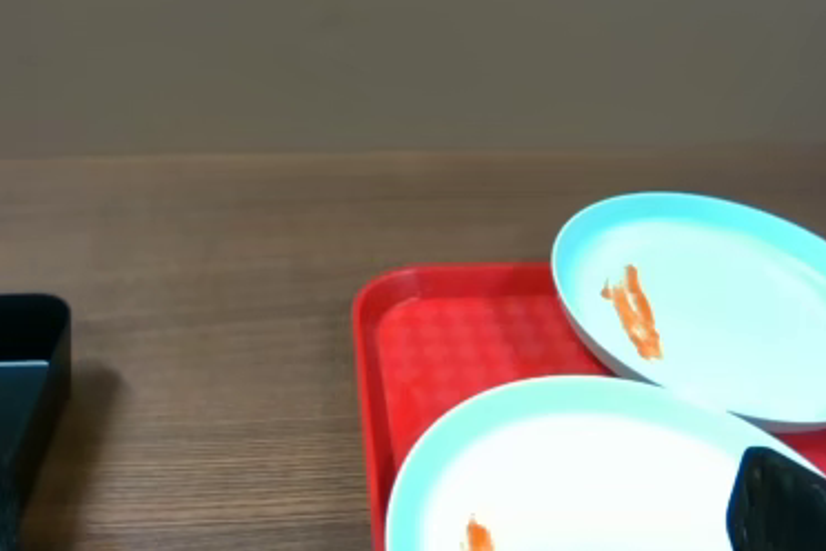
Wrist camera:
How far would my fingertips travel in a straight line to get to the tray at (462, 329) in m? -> Close to 0.306 m.
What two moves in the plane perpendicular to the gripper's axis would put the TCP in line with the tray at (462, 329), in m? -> Shift 0.050 m to the right and 0.150 m down.
